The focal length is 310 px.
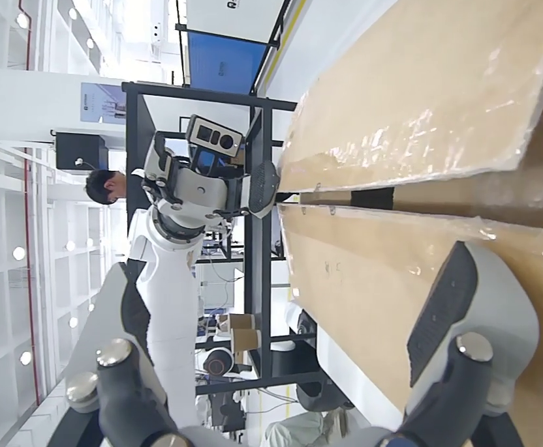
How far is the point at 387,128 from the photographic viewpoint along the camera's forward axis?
16.1 cm

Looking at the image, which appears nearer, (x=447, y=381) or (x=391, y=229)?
(x=447, y=381)

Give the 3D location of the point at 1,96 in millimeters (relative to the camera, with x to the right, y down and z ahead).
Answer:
(-2636, -1236, 3189)

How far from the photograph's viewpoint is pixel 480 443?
0.236 ft

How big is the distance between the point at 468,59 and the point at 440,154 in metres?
0.037

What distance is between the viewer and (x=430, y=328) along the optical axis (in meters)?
0.082

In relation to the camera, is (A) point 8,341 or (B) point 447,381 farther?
(A) point 8,341

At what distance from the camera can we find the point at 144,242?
0.441 meters

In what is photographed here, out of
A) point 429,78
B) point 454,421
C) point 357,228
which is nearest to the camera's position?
point 454,421

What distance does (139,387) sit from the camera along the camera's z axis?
2.87 inches

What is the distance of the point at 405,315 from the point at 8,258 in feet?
17.749

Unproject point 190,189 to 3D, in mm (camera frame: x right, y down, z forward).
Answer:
(-86, -33, 346)

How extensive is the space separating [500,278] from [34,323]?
575.6 cm

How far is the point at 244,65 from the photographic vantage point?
3.533 m

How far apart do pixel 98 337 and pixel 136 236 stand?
0.382 m

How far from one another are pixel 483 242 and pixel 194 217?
0.314m

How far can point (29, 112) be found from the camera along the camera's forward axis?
10.692 ft

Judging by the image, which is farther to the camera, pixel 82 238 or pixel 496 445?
pixel 82 238

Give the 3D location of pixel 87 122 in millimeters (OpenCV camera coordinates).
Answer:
(-1908, -1025, 3403)

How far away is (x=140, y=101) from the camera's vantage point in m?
0.827

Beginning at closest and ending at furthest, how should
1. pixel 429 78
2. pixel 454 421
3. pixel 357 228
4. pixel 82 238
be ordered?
pixel 454 421, pixel 429 78, pixel 357 228, pixel 82 238

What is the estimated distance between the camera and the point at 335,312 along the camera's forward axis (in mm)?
250
